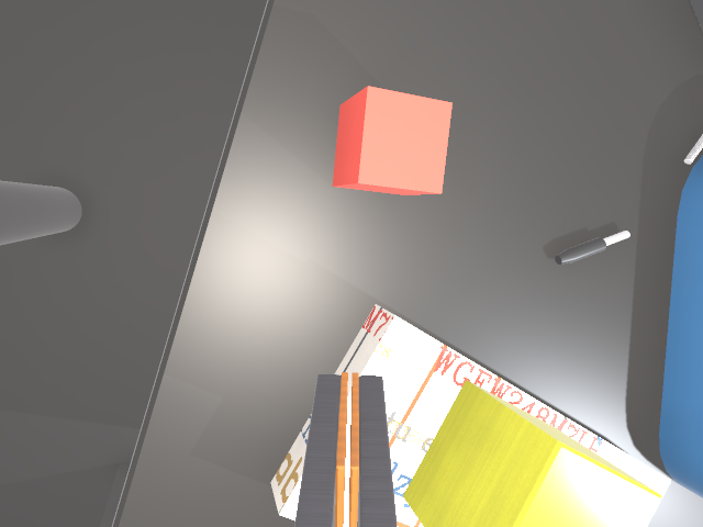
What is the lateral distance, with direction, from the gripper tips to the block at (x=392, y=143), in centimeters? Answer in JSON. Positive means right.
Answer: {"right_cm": 1.4}
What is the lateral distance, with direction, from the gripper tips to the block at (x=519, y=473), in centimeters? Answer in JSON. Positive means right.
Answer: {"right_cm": 5.4}
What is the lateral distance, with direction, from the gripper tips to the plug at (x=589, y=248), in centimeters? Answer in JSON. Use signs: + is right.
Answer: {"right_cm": 11.6}
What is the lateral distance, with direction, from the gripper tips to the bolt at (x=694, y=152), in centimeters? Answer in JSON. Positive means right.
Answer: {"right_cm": 18.0}
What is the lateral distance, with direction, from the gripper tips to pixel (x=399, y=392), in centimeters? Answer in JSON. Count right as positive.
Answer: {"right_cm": 1.9}
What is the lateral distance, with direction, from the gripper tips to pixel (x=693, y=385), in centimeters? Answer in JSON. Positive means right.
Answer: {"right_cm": 18.3}
